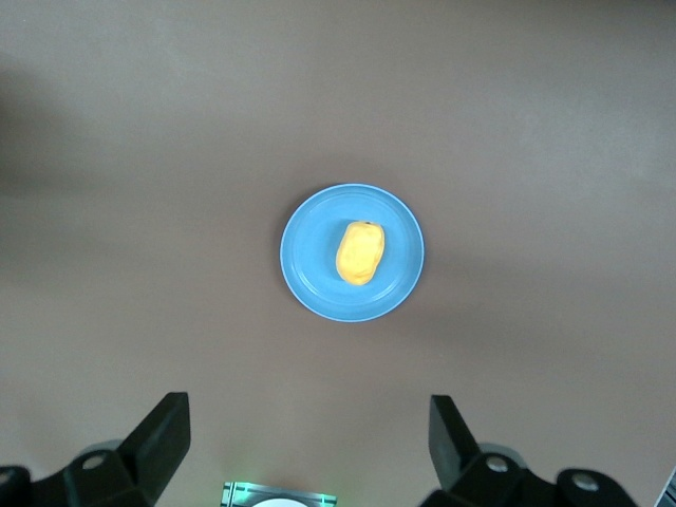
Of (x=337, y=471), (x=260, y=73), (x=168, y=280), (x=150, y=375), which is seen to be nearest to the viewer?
(x=260, y=73)

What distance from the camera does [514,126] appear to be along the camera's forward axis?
545mm

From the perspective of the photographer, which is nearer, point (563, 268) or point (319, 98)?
point (319, 98)

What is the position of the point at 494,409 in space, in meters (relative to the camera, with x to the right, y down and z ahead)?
(0.252, 0.252, 0.664)

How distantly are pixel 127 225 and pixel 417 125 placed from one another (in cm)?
42.0

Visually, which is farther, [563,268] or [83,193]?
[563,268]

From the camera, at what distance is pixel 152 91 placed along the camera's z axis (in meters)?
0.519

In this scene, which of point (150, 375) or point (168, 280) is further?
point (150, 375)

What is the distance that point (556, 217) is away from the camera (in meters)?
0.581

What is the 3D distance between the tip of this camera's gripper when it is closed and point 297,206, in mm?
424

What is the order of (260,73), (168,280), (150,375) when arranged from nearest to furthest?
(260,73) < (168,280) < (150,375)

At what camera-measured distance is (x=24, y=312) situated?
0.593 meters

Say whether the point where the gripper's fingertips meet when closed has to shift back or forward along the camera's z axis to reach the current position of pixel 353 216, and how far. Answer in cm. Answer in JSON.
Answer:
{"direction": "forward", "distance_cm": 40.1}

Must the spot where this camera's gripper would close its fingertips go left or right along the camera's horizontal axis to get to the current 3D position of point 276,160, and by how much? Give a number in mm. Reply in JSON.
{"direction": "left", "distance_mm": 75}

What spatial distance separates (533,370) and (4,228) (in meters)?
0.808

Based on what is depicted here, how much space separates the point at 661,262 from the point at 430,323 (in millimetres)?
357

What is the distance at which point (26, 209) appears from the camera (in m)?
0.554

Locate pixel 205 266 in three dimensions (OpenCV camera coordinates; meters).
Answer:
(-0.193, 0.017, 0.584)

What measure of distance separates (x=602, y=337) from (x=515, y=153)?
1.077ft

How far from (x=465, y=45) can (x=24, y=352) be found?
763 mm

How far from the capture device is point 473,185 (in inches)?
22.22

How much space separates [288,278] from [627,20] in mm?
551

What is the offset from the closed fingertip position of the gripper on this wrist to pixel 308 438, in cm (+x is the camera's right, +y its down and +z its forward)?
(-4.1, 24.2, 50.5)

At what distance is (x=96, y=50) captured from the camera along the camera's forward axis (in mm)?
504

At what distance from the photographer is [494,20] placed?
510mm

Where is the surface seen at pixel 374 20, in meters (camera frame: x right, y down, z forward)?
(0.042, -0.292, 0.505)

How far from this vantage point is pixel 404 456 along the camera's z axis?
68.5 cm
